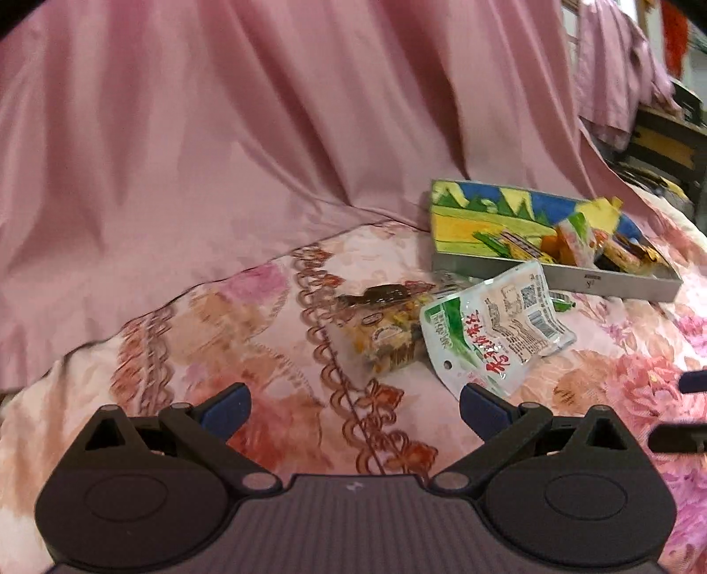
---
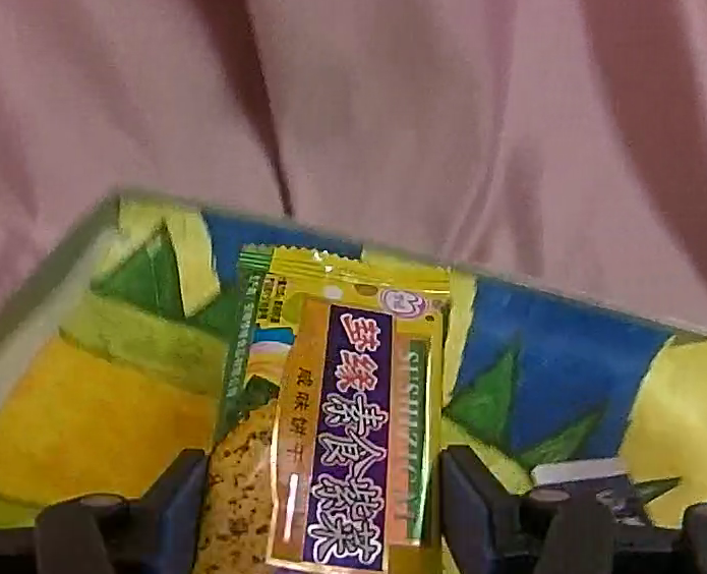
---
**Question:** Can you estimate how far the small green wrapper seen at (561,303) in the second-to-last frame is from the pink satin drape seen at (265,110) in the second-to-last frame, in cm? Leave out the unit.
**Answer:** 44.7

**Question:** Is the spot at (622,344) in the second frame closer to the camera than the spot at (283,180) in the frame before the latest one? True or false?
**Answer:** true

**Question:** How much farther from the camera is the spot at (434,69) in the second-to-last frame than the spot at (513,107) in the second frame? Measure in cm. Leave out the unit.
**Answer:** 5.6

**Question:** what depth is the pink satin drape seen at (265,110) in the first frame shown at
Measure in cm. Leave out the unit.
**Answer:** 39.0

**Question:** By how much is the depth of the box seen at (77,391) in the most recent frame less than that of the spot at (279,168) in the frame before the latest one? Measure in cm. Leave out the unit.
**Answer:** 17.1

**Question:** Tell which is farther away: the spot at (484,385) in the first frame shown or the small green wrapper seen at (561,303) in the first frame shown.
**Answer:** small green wrapper seen at (561,303) in the first frame shown

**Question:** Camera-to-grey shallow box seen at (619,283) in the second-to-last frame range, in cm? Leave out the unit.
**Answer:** 28.8

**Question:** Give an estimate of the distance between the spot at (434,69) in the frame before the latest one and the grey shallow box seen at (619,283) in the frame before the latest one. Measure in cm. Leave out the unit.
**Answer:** 42.5

